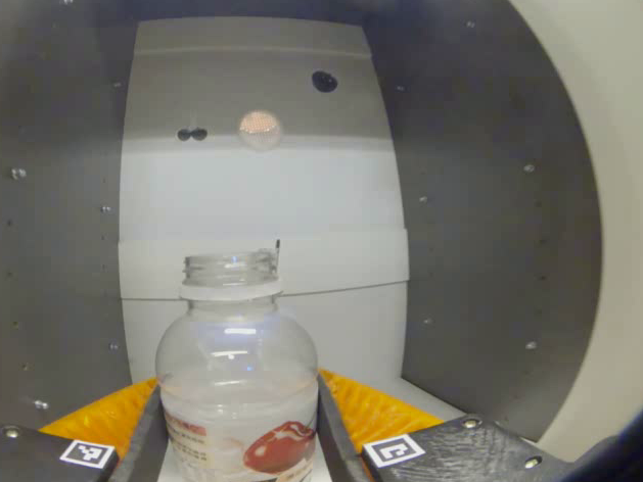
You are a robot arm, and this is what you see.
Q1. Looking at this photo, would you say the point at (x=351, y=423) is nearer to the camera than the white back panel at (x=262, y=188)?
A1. Yes.

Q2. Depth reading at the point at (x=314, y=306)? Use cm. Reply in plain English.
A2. That's 36.3 cm.

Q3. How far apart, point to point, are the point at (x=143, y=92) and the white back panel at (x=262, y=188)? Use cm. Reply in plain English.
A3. 19.8 cm

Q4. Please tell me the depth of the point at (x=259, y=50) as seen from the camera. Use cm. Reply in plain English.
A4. Close to 34.8 cm.

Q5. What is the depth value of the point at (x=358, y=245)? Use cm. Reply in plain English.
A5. Looks like 37.8 cm.

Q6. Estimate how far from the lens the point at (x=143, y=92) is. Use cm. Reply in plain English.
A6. Its depth is about 30.7 cm.

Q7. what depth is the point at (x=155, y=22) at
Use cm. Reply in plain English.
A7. The point at (x=155, y=22) sits about 30.6 cm away.

